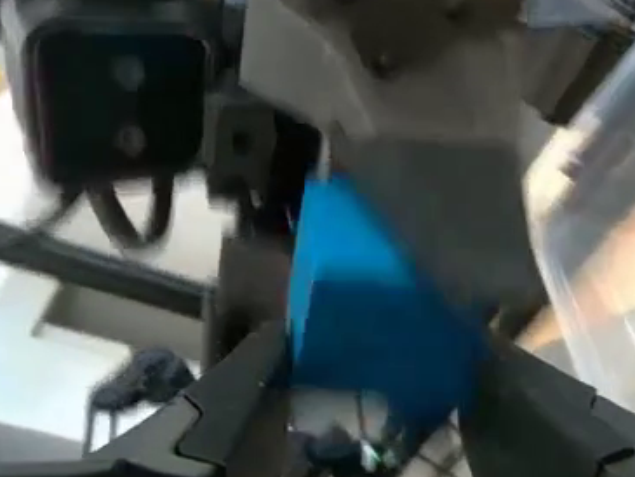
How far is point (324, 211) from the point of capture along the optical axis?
0.106 metres

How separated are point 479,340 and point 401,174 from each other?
32mm

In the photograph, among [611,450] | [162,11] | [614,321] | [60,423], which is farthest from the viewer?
[60,423]

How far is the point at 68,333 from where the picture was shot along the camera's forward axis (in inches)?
133.21

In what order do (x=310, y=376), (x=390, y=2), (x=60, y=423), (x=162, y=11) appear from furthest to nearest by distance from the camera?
1. (x=60, y=423)
2. (x=162, y=11)
3. (x=390, y=2)
4. (x=310, y=376)

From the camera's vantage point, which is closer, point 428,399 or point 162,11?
point 428,399

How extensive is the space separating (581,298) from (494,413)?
0.543 m

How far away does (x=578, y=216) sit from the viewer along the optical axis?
58.0 cm

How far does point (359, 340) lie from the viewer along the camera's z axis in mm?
94

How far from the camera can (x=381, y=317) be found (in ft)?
0.304

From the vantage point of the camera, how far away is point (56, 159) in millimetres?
152

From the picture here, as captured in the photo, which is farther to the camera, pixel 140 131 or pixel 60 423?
pixel 60 423

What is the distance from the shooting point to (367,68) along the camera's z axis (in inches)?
4.72

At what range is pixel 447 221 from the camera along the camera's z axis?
97 millimetres

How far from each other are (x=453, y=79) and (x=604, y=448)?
0.282ft

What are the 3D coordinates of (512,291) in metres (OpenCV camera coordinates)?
(0.032, 0.009, 0.091)

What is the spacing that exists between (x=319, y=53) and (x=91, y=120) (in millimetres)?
69

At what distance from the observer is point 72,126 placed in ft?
0.494

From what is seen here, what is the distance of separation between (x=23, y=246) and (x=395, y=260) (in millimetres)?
565

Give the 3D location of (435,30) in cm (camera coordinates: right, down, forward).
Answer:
(2.6, -4.6, 12.5)

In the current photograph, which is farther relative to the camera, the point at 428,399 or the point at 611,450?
the point at 428,399

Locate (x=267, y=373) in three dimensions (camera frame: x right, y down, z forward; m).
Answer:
(-0.007, 0.020, 0.082)

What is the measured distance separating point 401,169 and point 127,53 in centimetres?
8.7
